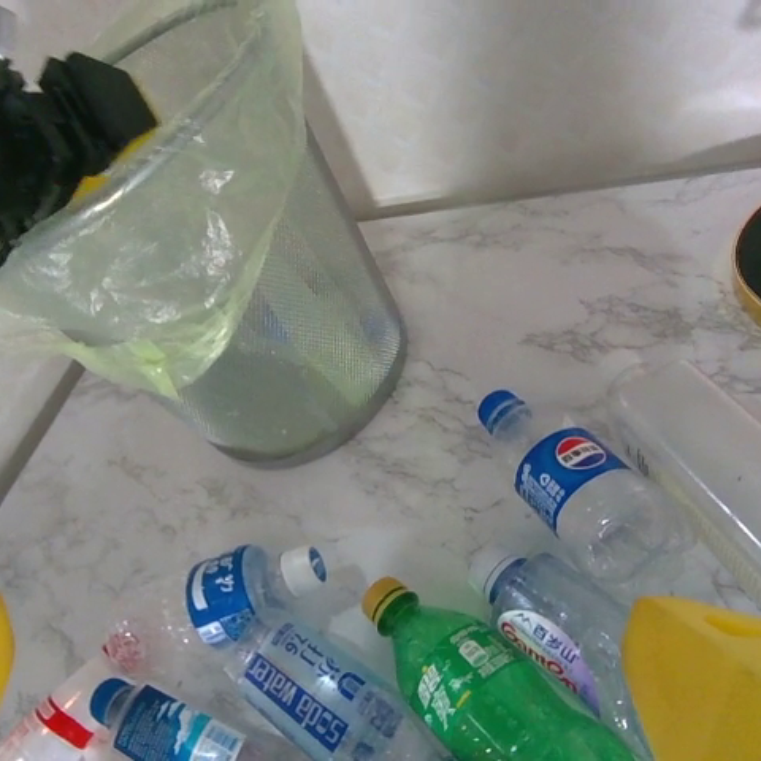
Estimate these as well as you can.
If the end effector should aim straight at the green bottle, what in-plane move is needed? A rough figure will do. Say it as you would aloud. Eight centimetres to the right, nineteen centimetres down
